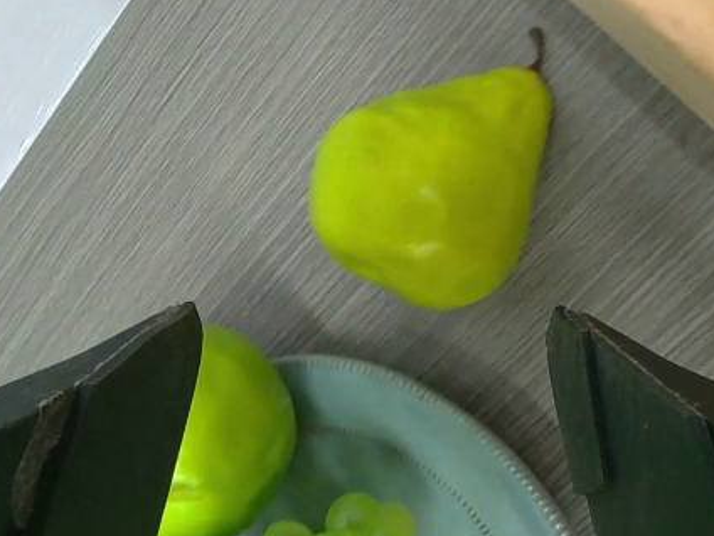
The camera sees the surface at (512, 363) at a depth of 23.8 centimetres.
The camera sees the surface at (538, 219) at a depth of 23.5 centimetres.
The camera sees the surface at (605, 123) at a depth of 22.4 centimetres.
